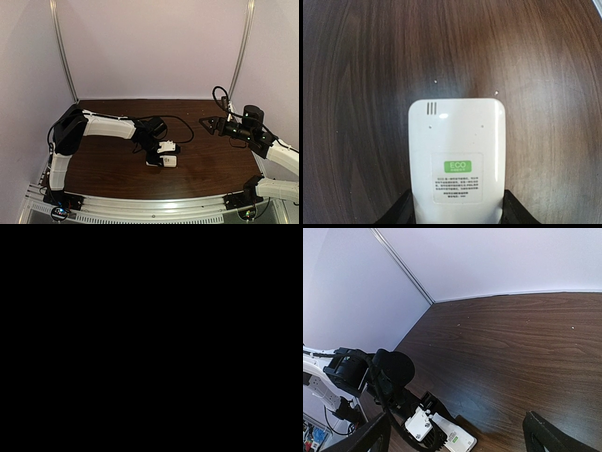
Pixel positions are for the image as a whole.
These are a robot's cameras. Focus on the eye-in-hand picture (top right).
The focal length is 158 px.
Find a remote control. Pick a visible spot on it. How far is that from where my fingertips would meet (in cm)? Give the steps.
Where the fingertips would meet: at (458, 198), depth ≈ 9.3 cm
Remote control: at (457, 159), depth ≈ 8.2 cm
Forward = object depth - fingertip depth = 8.2 - 9.3 = -1.1 cm
Right of the fingertips ≈ -0.1 cm
Down from the fingertips ≈ -3.0 cm
Distance = sqrt(forward^2 + right^2 + down^2) = sqrt((-1.1)^2 + (-0.1)^2 + (-3.0)^2) = 3.2 cm
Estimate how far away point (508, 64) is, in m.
0.105
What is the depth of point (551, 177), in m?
0.100
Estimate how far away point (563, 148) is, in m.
0.101
